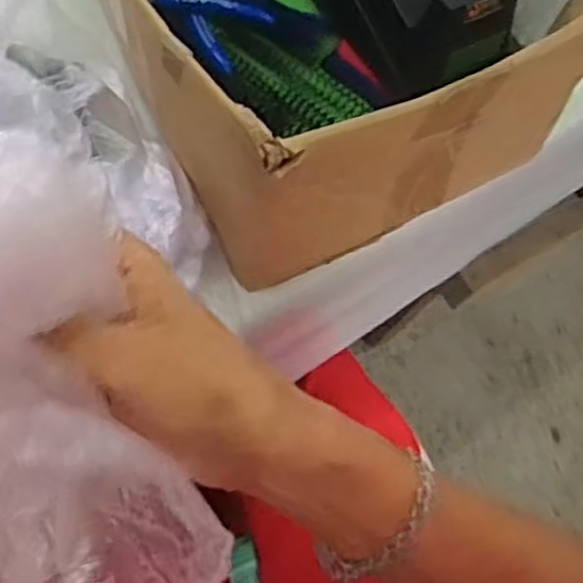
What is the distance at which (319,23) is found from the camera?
563 mm

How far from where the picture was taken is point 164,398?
0.285m

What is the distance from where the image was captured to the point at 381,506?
1.057ft

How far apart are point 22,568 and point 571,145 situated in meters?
0.617

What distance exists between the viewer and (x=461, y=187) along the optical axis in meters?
0.520

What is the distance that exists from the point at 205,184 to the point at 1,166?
0.780 feet

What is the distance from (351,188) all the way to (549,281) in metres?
1.039

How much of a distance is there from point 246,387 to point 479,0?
29.6 cm

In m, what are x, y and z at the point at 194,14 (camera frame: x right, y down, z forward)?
(-0.065, -0.184, 0.507)

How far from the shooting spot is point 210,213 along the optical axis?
0.471 m

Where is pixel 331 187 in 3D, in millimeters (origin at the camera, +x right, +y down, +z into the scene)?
(20, -56, 423)

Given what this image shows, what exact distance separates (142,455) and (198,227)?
8.05 inches

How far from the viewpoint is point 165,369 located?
284 mm

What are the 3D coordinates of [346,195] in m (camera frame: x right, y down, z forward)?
(0.030, -0.054, 0.444)

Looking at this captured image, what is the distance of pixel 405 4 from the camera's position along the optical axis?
0.491 m

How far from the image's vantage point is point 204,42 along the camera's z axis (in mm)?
500

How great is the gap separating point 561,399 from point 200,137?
1041mm

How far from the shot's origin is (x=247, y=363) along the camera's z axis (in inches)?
11.62
